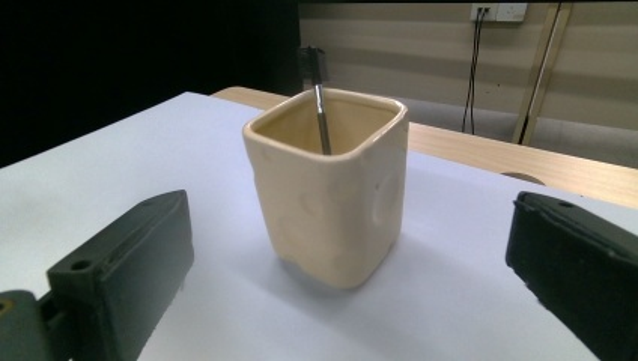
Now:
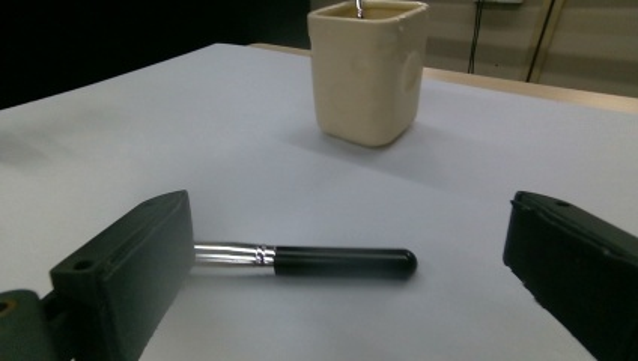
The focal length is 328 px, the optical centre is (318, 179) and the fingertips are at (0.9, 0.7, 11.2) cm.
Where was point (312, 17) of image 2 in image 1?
[247, 135]
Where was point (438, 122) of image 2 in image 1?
[425, 231]
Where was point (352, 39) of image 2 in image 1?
[299, 176]
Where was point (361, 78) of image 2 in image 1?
[315, 221]
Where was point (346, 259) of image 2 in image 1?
out of view
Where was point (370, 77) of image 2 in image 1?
[327, 222]
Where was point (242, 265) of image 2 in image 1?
out of view
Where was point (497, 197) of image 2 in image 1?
out of view
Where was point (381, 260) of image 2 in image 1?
out of view
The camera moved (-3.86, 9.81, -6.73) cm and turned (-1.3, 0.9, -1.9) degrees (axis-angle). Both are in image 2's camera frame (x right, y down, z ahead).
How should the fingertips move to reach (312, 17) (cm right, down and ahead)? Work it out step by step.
Same point in image 1: (247, 135)
Lens distortion: small
Without the rotation = (247, 135) rotated by (1.3, -0.9, 1.9) degrees = (243, 125)
Shift in y = 125 - 17 = 108 px
Pixels from centre = 125 - 179 = -54 px
Depth = (focal length × move down - pixels from centre × move ahead) / shift = (328 × 9.81 - (-54) × (-6.73)) / 108 = (3217.68 - 363.42) / 108 = 2854.26 / 108 = 26.4 cm
Right of the camera = (x - centre x) × depth / focal length = (312 - 318) × 26.4 / 328 = -0.5 cm
Down from the camera = (y - centre y) × depth / focal length = (17 - 179) × 26.4 / 328 = -13.0 cm
From the fingertips = (right, down, depth) - fingertips = (-0.5, -13.0, 26.4) - (0.9, 0.7, 11.2) = (-1.4, -13.7, 15.2) cm
If I closed now, would that point be between the fingertips? no
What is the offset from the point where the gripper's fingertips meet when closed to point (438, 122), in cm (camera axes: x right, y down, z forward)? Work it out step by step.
Same point in image 1: (425, 231)
Lens distortion: small
Without the rotation = (425, 231) rotated by (1.3, -0.9, 1.9) degrees = (417, 227)
Shift in y = 227 - 122 = 105 px
Pixels from centre = 227 - 179 = 48 px
Depth = (focal length × move down - pixels from centre × move ahead) / shift = (328 × 9.81 - 48 × (-6.73)) / 105 = (3217.68 - (-323.04)) / 105 = 3540.72 / 105 = 33.7 cm
Right of the camera = (x - centre x) × depth / focal length = (438 - 318) × 33.7 / 328 = 12.3 cm
Down from the camera = (y - centre y) × depth / focal length = (122 - 179) × 33.7 / 328 = -5.9 cm
From the fingertips = (right, down, depth) - fingertips = (12.3, -5.9, 33.7) - (0.9, 0.7, 11.2) = (11.4, -6.6, 22.5) cm
If I closed now, would that point be between the fingertips? no
